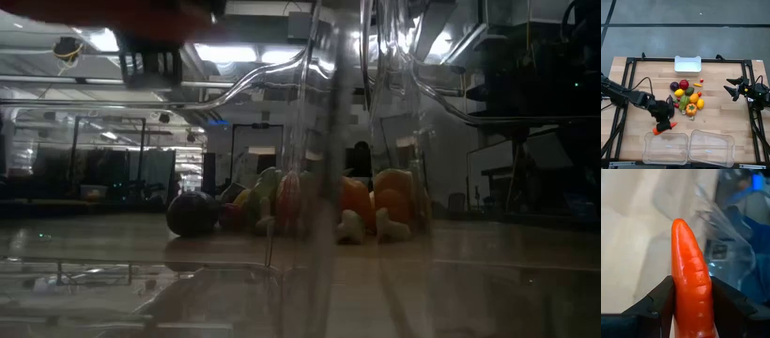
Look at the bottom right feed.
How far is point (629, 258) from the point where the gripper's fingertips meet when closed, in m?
0.156

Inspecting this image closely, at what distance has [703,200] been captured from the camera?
38.2 centimetres

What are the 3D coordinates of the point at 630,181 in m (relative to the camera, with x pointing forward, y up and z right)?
(0.243, 0.117, -0.090)

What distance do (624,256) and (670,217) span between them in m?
0.123

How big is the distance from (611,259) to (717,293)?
18.5cm

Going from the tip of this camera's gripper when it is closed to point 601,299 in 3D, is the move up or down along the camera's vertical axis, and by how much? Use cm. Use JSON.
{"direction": "down", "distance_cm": 4.5}

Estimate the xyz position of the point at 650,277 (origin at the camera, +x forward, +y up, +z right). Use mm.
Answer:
(261, -41, -62)

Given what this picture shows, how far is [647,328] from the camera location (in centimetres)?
3.9

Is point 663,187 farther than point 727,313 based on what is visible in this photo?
Yes

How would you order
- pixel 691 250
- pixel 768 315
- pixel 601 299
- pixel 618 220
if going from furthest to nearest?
1. pixel 618 220
2. pixel 601 299
3. pixel 691 250
4. pixel 768 315

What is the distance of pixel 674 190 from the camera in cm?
31.1

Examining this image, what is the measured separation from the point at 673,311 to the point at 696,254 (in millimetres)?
37

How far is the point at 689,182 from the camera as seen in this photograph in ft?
1.142

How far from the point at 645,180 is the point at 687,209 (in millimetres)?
110

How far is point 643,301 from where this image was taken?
6.5cm

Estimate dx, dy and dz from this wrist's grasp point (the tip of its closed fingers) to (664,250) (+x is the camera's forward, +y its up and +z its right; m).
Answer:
(0.177, 0.026, -0.042)

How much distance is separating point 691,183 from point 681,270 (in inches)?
12.39

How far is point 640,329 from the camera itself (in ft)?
0.115

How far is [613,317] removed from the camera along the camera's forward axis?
0.110 ft

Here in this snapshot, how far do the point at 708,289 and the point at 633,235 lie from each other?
0.191 metres

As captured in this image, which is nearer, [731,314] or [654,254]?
[731,314]

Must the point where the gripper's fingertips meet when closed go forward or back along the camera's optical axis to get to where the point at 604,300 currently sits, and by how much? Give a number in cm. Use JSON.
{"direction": "forward", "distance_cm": 9.6}

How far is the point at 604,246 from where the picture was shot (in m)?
0.209

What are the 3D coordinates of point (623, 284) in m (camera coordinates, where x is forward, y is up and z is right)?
(0.227, -0.048, -0.096)

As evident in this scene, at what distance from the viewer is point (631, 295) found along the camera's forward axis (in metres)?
0.236

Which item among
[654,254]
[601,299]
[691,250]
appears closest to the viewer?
[691,250]

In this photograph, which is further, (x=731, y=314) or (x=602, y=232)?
(x=602, y=232)
